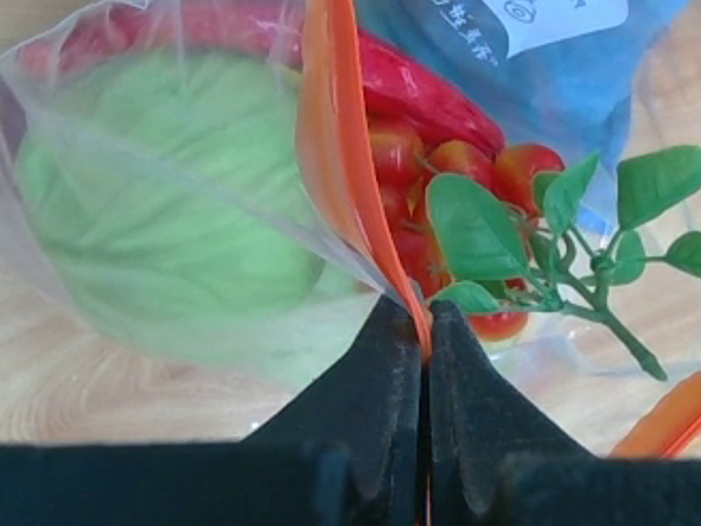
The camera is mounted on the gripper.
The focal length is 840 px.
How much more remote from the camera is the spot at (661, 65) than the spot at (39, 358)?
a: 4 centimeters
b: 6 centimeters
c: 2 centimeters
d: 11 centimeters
d

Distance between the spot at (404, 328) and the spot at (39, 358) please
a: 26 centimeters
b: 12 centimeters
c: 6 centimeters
a

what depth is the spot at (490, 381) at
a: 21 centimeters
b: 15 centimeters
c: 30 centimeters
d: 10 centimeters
d

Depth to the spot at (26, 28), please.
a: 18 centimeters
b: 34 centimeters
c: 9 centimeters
b

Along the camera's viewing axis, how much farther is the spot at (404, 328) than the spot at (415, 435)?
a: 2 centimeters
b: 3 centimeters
b

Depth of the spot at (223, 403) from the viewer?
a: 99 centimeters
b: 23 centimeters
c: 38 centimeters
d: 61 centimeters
c

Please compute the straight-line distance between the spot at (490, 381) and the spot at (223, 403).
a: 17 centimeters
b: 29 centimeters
b

